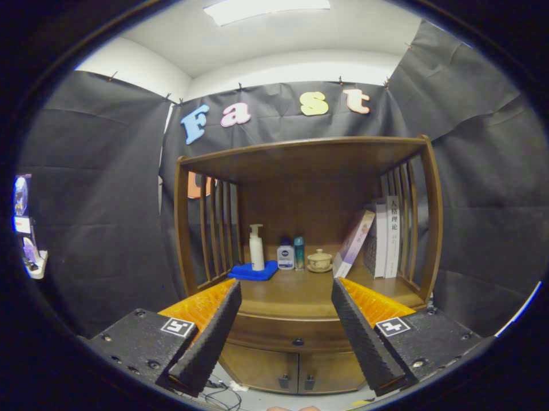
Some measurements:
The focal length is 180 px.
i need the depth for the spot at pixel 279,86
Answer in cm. 114.7 cm
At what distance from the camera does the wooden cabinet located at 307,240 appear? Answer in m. 0.644 m
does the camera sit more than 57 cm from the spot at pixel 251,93 yes
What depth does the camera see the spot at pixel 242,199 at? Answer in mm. 711 mm
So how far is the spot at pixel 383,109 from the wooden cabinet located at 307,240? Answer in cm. 116.3 cm
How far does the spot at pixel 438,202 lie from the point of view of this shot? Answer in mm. 227 mm
